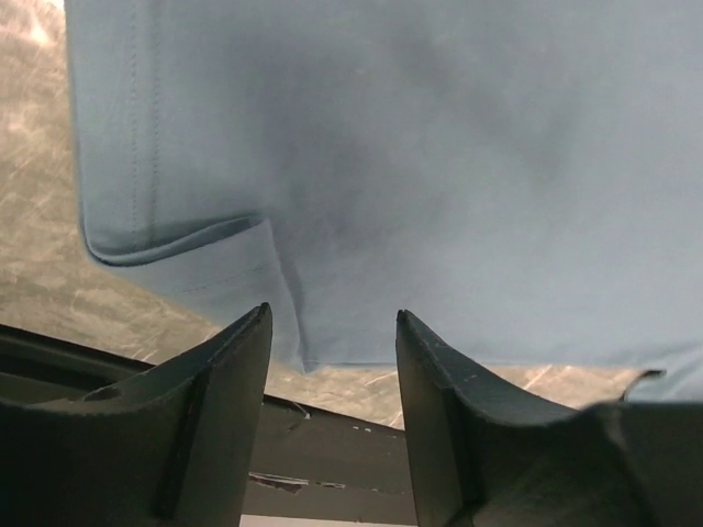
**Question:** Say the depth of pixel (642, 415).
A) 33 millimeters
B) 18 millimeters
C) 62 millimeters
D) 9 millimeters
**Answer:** A)

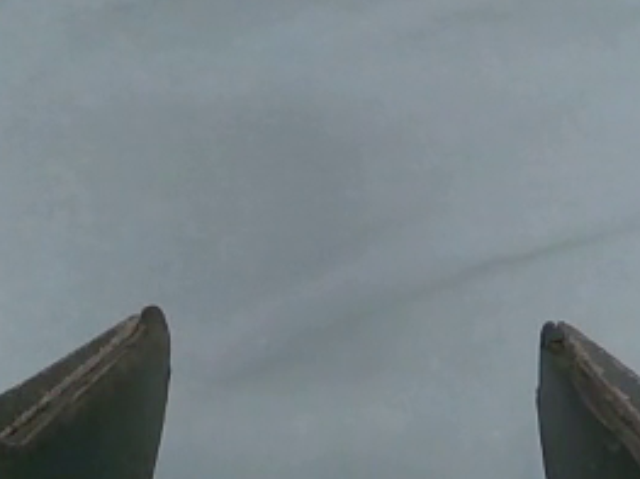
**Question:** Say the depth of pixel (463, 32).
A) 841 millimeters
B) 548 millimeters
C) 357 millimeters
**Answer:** C)

